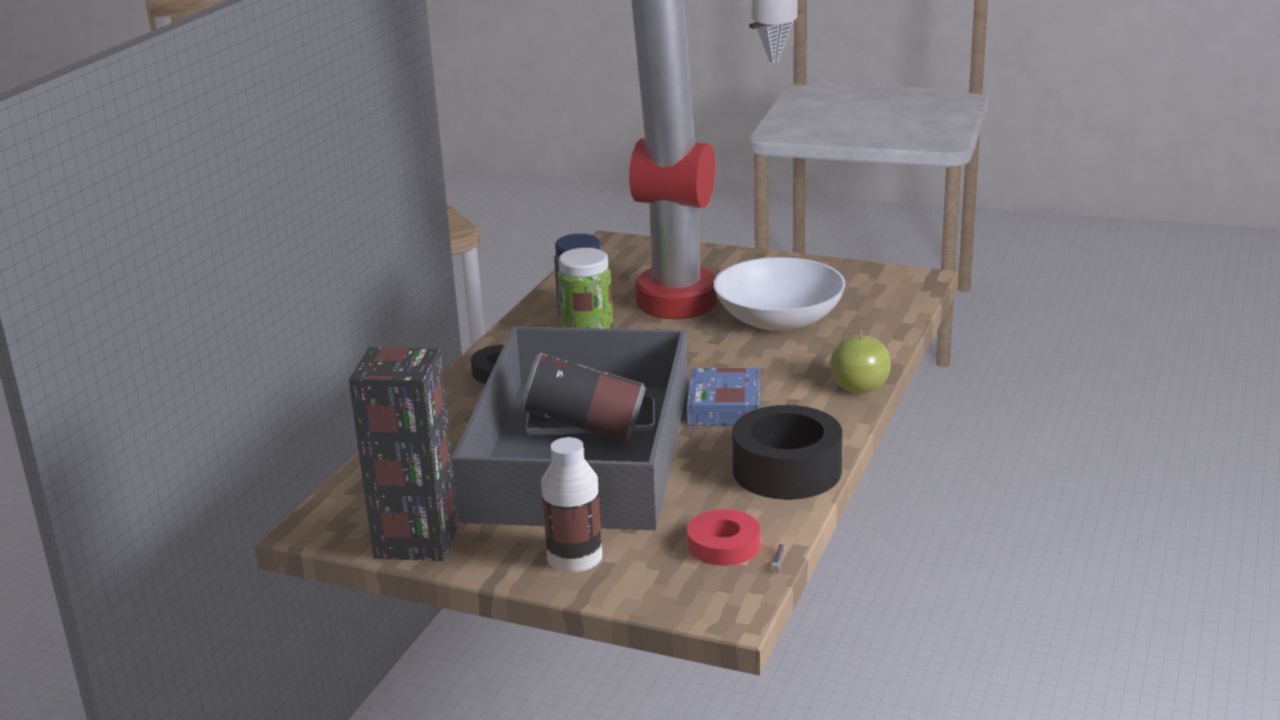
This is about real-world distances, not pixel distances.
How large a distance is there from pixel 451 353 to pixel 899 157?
41.86 inches

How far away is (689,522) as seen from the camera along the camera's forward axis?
1518 millimetres

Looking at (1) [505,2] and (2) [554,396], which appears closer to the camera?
(2) [554,396]

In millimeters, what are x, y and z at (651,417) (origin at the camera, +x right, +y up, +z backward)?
(13, -63, -1725)

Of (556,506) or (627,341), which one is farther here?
(627,341)

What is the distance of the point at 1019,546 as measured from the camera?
260.9 centimetres

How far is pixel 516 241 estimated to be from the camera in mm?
3894

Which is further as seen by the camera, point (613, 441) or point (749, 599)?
point (613, 441)

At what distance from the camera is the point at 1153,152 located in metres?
3.78

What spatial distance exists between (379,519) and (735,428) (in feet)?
1.24

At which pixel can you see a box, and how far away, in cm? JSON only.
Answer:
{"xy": [405, 452], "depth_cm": 145.6}

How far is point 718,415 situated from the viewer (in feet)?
5.64

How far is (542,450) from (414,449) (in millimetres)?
255

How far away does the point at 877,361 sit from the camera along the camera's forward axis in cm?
174.5

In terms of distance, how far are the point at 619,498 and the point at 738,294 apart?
0.53 meters

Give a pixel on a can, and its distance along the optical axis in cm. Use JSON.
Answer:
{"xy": [582, 397], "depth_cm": 164.8}

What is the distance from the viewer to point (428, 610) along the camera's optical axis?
8.106 ft

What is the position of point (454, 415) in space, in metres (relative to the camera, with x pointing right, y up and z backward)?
(-0.210, -0.063, -1.771)

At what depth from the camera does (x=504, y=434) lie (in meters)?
1.72
